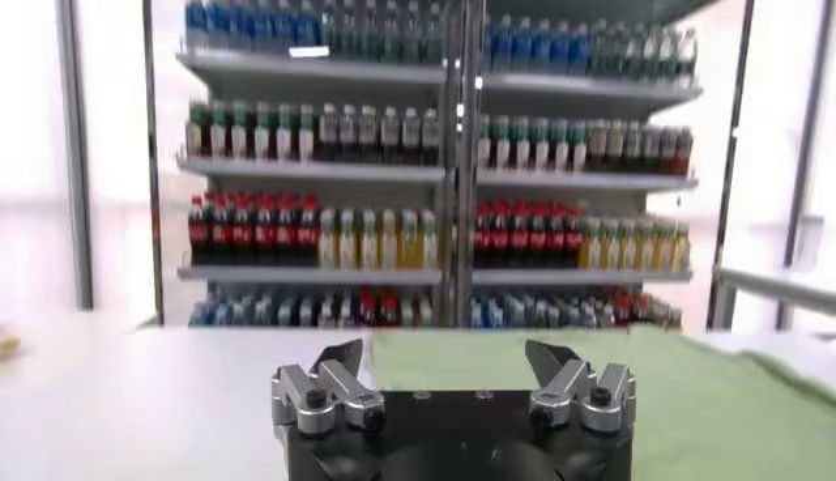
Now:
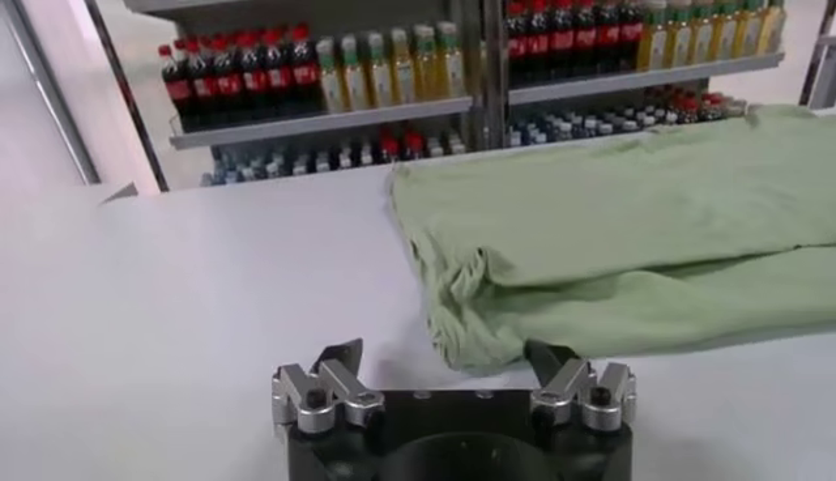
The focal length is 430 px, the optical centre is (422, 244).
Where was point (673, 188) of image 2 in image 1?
hidden
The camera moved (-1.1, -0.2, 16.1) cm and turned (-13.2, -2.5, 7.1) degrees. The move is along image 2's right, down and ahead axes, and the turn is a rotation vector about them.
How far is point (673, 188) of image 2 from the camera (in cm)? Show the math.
In image 1: hidden, so can't triangulate
Estimated depth ~ 40.1 cm
